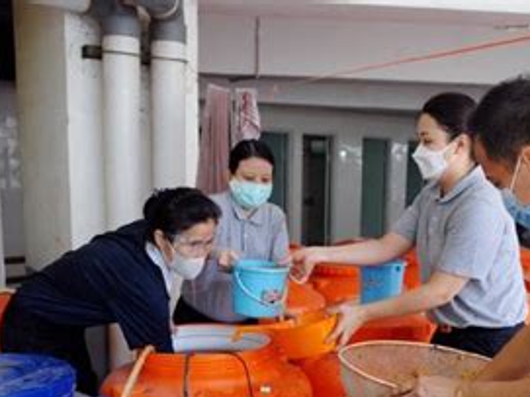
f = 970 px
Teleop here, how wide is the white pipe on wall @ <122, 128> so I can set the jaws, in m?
about 0.12 m

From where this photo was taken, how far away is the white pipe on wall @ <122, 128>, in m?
about 3.21 m

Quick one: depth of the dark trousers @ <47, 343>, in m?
about 2.75 m

